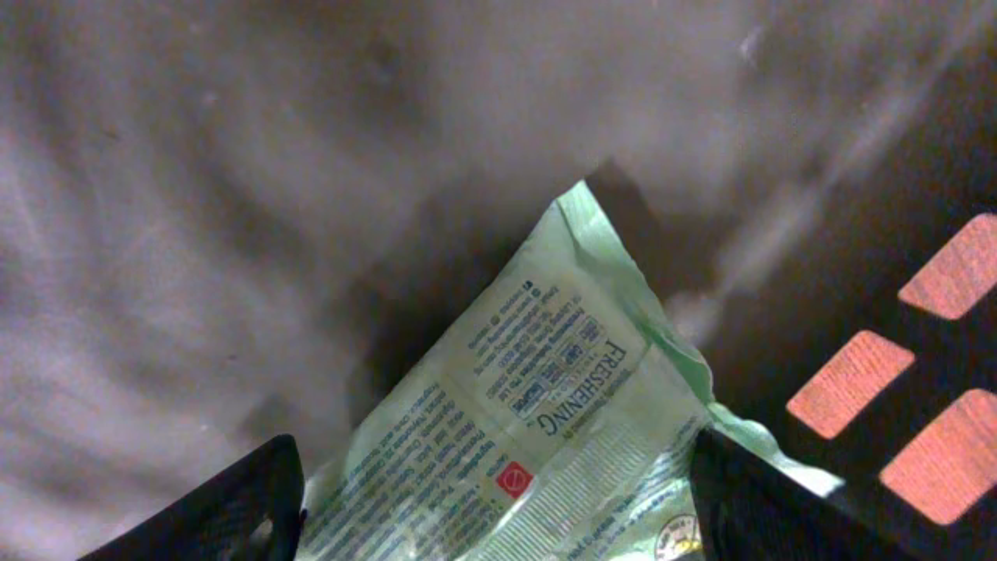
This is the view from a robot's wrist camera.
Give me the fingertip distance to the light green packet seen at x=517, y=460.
Something like 0.8 centimetres.
